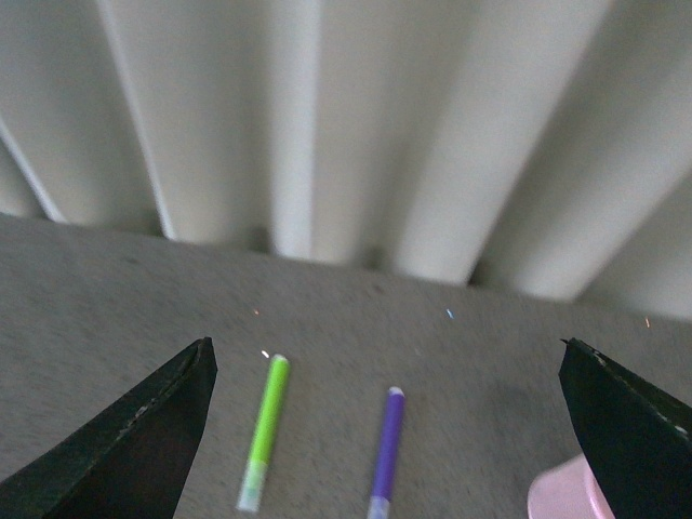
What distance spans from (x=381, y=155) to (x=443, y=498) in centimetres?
30.9

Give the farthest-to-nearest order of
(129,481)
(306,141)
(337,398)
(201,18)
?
(337,398), (306,141), (201,18), (129,481)

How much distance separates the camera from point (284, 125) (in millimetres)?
389

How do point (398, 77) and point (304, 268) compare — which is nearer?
point (398, 77)

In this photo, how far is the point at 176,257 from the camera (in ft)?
1.707

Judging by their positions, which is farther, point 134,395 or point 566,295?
point 566,295

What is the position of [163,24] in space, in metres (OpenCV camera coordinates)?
(-0.137, -0.182, 0.322)

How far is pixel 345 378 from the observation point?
0.437m

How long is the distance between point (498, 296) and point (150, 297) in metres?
0.416

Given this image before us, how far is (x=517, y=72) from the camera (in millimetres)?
320

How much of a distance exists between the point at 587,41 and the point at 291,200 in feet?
0.920

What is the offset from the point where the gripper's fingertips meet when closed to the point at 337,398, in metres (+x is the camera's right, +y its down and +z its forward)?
(-0.017, 0.108, 0.318)

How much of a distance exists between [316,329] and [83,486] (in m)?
0.419

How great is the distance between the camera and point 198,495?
0.344 metres

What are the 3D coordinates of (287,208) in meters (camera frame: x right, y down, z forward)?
(-0.062, -0.061, 0.455)

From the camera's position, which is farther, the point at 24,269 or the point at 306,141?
the point at 24,269

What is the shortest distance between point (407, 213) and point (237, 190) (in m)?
0.183

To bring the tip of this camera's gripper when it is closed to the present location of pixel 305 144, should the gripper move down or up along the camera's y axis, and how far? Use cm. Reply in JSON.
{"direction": "up", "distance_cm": 12.9}

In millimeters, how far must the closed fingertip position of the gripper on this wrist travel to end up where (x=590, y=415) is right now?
45

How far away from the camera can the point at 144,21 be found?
316 mm

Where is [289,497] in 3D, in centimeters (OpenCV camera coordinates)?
(-4.7, 19.0, 35.2)

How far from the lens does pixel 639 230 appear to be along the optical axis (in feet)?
1.547

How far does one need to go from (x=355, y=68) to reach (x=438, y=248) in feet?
0.711

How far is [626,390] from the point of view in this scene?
80 mm

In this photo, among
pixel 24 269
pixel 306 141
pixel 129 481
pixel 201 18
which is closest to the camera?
pixel 129 481

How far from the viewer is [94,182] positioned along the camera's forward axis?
46.7 centimetres

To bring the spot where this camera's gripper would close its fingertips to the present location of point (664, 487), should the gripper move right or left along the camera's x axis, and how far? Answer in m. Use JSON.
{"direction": "right", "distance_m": 0.045}
